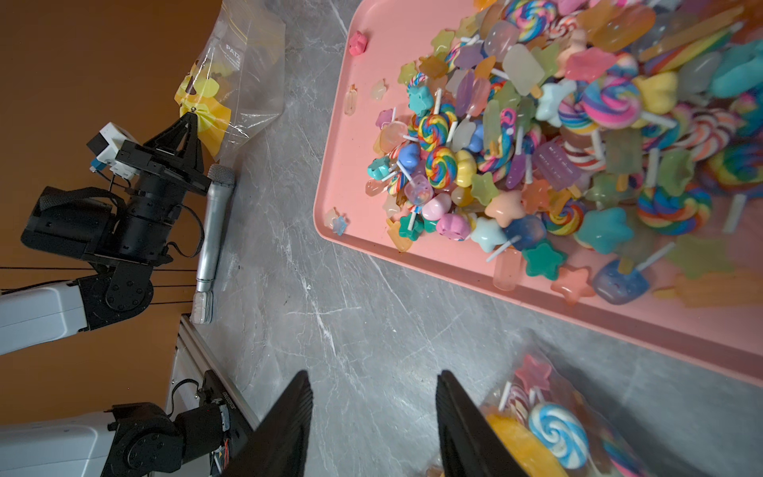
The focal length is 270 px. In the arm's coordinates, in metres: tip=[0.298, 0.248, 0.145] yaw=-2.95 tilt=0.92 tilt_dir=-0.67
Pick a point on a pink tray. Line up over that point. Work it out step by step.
Pink tray: pixel (650, 326)
Where the gripper would land: (494, 335)
Error right in the image ≈ 0.082 m
Error up in the image ≈ 0.014 m
Image right, in the arm's axes = (cos(yaw), sin(yaw)) = (cos(-2.95), sin(-2.95)) = (-0.982, -0.190)
Image up, in the arm's axes = (-sin(yaw), cos(yaw)) = (0.190, -0.982)
Move = error right × image right + error up × image up = 0.082 × (-0.982, -0.190) + 0.014 × (0.190, -0.982) = (-0.078, -0.029) m
New position = tip + move = (0.298, 0.248) + (-0.078, -0.029) = (0.220, 0.219) m
Length of the move = √((-0.078)² + (-0.029)²) = 0.083 m
Lined up to begin with (within 0.02 m)? 0.083 ≥ 0.02, so no
